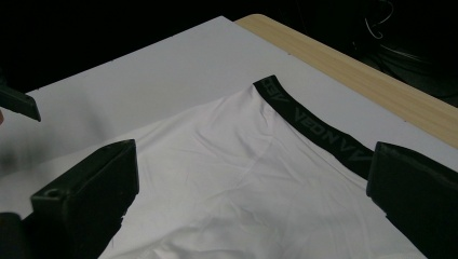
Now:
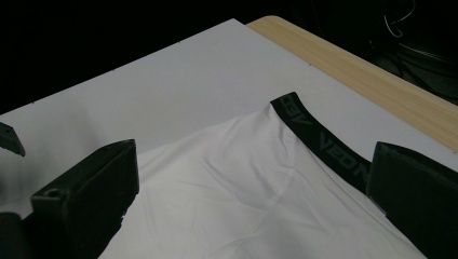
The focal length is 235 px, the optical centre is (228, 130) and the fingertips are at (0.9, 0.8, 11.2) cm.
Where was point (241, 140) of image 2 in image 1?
[227, 115]
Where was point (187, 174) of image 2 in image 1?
[180, 143]
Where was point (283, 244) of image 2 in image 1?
[262, 192]
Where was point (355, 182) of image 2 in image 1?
[324, 145]
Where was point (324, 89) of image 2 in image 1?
[300, 73]
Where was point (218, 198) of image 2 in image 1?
[207, 160]
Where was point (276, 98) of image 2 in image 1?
[258, 80]
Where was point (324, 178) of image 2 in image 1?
[298, 142]
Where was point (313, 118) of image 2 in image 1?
[290, 96]
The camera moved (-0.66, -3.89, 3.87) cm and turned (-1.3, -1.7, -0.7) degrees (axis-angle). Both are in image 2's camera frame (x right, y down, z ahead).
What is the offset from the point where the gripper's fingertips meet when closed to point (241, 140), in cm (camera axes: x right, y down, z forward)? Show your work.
In image 1: (227, 115)
Lens distortion: small
With the camera's turn undone = (227, 115) rotated by (1.3, 1.7, 0.7) degrees = (234, 110)
Parallax in y = 110 - 140 = -30 px
Pixels from centre = 110 - 130 = -20 px
Depth = (focal length * move down - pixels from centre * move ahead) / parallax = (235 * (-3.89) - (-20) * 3.87) / (-30) = (-914.15 - (-77.4)) / (-30) = -836.75 / (-30) = 27.9 cm
Right of the camera = (x - centre x) * depth / focal length = (241 - 228) * 27.9 / 235 = 1.5 cm
Down from the camera = (y - centre y) * depth / focal length = (140 - 130) * 27.9 / 235 = 1.2 cm
Offset = (right, down, depth) - fingertips = (1.5, 1.2, 27.9) - (0.9, 0.8, 11.2) = (0.6, 0.4, 16.7) cm
If I closed now, would that point be between the fingertips? no
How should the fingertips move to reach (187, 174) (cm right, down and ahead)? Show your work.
In image 1: (180, 143)
Lens distortion: small
With the camera's turn undone = (180, 143) rotated by (1.3, 1.7, 0.7) degrees = (187, 137)
Parallax in y = 137 - 174 = -37 px
Pixels from centre = 137 - 130 = 7 px
Depth = (focal length * move down - pixels from centre * move ahead) / parallax = (235 * (-3.89) - 7 * 3.87) / (-37) = (-914.15 - 27.09) / (-37) = -941.24 / (-37) = 25.4 cm
Right of the camera = (x - centre x) * depth / focal length = (187 - 228) * 25.4 / 235 = -4.4 cm
Down from the camera = (y - centre y) * depth / focal length = (174 - 130) * 25.4 / 235 = 4.8 cm
Offset = (right, down, depth) - fingertips = (-4.4, 4.8, 25.4) - (0.9, 0.8, 11.2) = (-5.3, 4.0, 14.2) cm
If I closed now, would that point be between the fingertips? no
